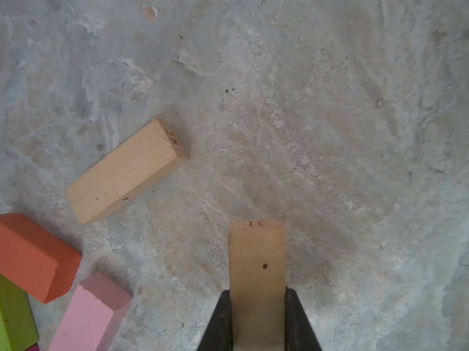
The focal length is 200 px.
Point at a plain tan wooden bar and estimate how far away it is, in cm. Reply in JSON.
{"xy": [150, 155], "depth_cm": 11.2}
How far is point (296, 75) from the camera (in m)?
0.113
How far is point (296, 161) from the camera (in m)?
0.114
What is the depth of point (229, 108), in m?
0.119
